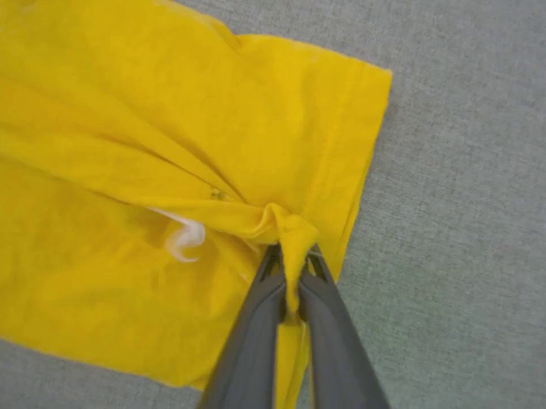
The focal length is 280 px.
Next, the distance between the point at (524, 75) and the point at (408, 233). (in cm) 9.4 cm
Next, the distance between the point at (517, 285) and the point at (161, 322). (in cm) 14.5 cm
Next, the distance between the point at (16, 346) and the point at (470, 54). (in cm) 22.7 cm
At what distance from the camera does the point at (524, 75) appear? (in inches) 4.6 in
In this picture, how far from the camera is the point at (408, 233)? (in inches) 4.3 in
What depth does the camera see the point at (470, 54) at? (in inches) 4.6 in
